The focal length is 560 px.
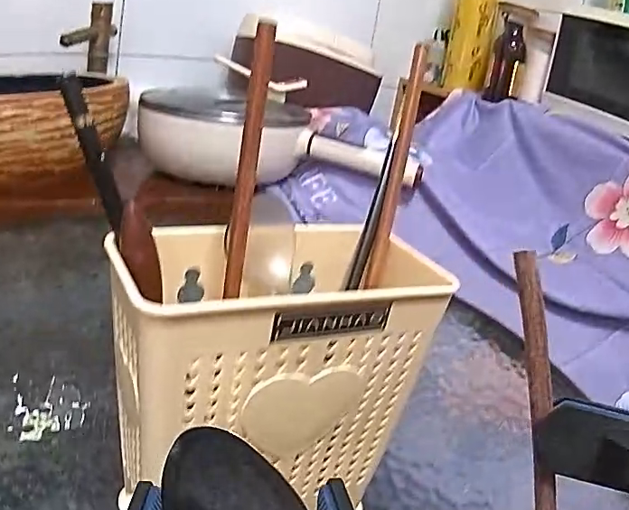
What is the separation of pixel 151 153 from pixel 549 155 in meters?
0.696

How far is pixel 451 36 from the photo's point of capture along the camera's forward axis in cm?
123.9

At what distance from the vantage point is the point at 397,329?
0.758 ft

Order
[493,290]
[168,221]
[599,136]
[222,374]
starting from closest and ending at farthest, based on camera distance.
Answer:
[222,374]
[168,221]
[493,290]
[599,136]

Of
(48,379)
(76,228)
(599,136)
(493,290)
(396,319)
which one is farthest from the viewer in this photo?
(599,136)

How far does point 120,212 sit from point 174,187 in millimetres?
636

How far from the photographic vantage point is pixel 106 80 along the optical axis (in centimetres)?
91.7

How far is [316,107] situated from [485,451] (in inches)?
31.60

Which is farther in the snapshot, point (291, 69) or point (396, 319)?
point (291, 69)

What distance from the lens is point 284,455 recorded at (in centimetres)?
23.2

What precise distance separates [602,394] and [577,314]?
128mm

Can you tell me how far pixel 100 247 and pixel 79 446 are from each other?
32.4 centimetres

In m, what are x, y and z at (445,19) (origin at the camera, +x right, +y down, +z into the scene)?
(0.361, -0.638, 1.366)

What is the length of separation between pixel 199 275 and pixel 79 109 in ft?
0.305

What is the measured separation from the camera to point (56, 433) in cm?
31.1

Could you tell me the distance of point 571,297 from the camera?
0.774 m

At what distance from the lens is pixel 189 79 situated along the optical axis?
1162 millimetres

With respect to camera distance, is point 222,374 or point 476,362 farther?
point 476,362

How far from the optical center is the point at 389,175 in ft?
0.937

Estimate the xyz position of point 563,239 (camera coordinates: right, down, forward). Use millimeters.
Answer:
(414, -39, 860)

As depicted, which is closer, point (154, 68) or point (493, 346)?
point (493, 346)

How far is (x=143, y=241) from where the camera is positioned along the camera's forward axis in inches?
8.14

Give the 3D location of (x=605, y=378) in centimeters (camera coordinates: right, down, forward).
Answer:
(41.9, 15.6, 69.7)
